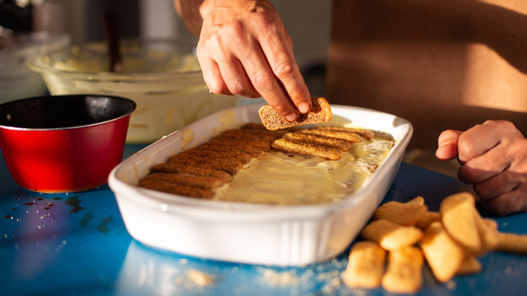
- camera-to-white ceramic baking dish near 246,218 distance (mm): 538
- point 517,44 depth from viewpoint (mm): 857
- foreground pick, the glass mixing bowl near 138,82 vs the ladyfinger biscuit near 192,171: ladyfinger biscuit
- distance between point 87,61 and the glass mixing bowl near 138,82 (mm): 263
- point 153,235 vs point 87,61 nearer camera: point 153,235
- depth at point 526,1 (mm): 833
